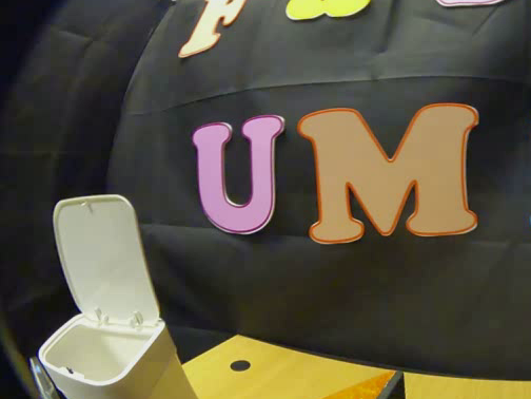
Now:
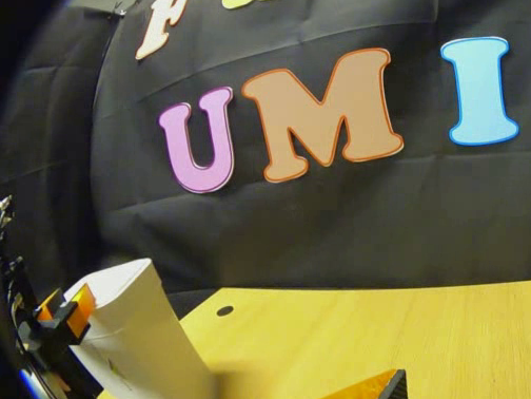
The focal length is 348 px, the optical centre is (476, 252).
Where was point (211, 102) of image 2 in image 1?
[257, 130]
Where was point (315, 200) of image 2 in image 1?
[364, 268]
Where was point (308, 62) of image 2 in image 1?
[380, 106]
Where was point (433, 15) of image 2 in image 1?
[530, 74]
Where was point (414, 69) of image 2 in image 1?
[501, 137]
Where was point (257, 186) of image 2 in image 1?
[299, 241]
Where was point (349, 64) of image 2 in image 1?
[430, 119]
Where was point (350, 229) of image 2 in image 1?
[400, 309]
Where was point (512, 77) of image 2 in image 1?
out of view
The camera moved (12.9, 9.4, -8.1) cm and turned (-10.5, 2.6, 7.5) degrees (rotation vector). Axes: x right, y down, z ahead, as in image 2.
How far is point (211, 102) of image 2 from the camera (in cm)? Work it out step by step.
In image 1: (257, 130)
Lens distortion: too large to triangulate
Depth by eye ~ 65.2 cm
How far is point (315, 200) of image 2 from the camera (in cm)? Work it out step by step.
In image 1: (364, 268)
Lens distortion: too large to triangulate
Depth by eye ~ 80.8 cm
